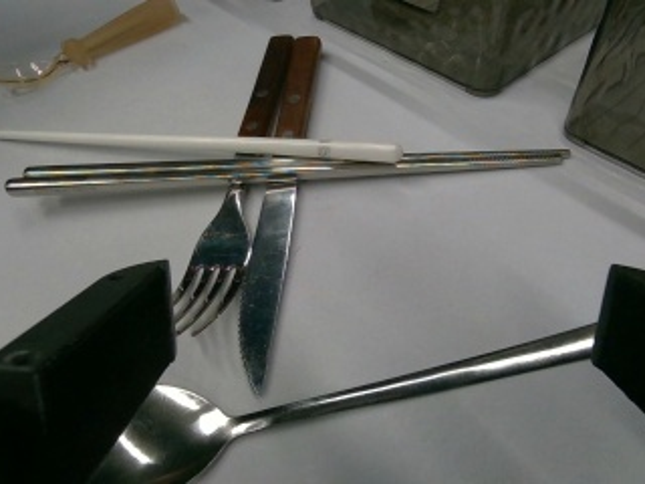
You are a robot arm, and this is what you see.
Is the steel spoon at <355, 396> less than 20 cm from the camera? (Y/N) Y
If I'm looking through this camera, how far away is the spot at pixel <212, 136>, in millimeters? It's about 226 mm away.
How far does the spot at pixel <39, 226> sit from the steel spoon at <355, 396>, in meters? Approximately 0.161 m.
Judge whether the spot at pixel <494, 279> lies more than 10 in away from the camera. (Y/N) N
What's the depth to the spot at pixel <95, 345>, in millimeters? Around 66 mm.
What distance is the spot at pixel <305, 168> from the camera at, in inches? Maybe 7.5 in.
